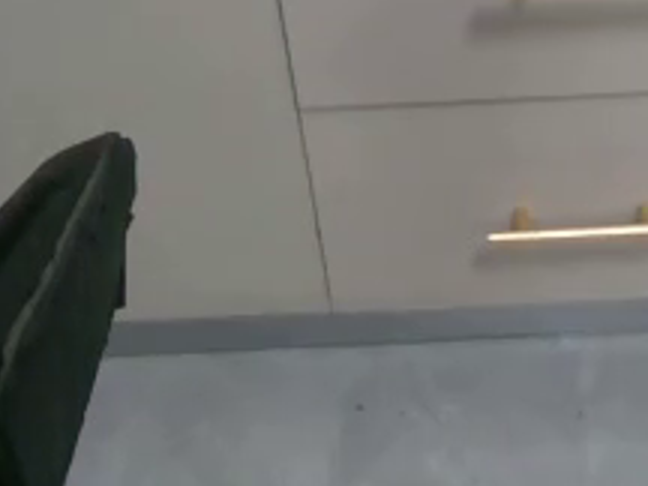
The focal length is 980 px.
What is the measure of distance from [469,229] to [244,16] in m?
0.254

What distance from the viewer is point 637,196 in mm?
749

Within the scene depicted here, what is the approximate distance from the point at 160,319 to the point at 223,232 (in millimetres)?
127

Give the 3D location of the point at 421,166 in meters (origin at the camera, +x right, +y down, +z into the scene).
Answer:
(0.074, -0.057, 0.731)

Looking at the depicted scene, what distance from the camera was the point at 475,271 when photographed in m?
0.813

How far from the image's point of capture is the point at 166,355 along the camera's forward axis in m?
0.946

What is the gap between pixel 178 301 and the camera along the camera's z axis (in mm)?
849

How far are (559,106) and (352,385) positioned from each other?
13.08 inches

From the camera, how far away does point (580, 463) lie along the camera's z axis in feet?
2.685

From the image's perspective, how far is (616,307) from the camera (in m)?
0.903

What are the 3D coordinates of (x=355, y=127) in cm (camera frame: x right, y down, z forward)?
(2.4, -8.2, 70.3)

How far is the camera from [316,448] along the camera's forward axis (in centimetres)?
85.2

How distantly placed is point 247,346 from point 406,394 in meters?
0.156

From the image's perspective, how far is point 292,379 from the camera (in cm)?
90.3

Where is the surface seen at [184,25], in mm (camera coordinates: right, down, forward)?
(-87, -140, 644)

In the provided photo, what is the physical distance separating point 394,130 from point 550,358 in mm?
307

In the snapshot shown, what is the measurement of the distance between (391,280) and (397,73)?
8.40 inches

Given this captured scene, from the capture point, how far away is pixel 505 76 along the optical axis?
66.7 centimetres
